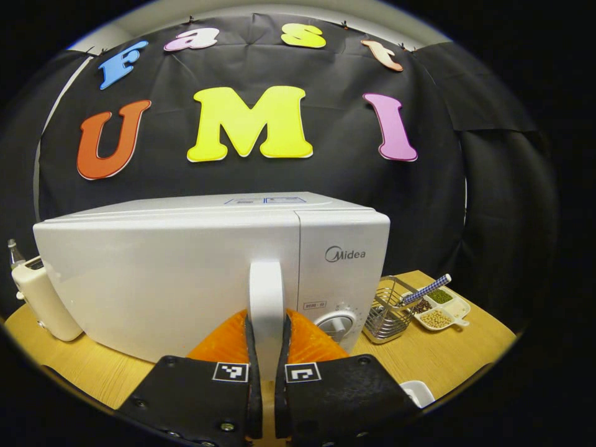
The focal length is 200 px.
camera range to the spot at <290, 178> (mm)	520
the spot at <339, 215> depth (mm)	134
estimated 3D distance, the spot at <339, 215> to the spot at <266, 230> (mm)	51
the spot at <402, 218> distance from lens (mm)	586
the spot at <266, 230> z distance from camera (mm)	120
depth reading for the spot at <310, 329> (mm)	105
